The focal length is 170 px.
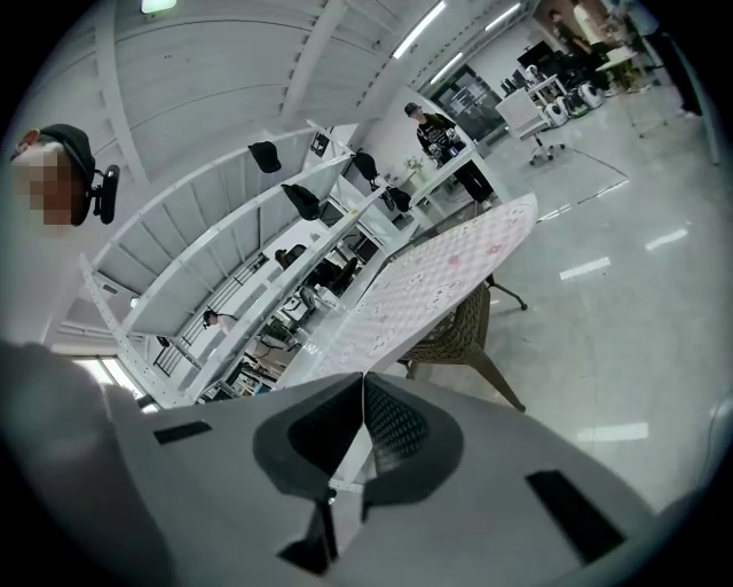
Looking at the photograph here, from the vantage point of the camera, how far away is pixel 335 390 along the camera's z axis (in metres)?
0.08

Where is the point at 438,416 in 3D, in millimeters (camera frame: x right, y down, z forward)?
(29, 53, 60)

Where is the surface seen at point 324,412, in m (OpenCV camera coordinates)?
(-0.020, 0.056, 0.069)

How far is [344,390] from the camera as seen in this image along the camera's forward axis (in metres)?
0.08

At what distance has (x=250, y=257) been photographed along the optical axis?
121.1 cm

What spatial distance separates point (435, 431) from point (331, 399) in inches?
1.88

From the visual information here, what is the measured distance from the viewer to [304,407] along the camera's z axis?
6.2cm

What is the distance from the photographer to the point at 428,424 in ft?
0.19

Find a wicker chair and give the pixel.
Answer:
[458,327]

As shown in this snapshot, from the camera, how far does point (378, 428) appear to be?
83 mm

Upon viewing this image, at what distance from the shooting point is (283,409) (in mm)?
59

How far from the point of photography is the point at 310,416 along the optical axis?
0.06 metres
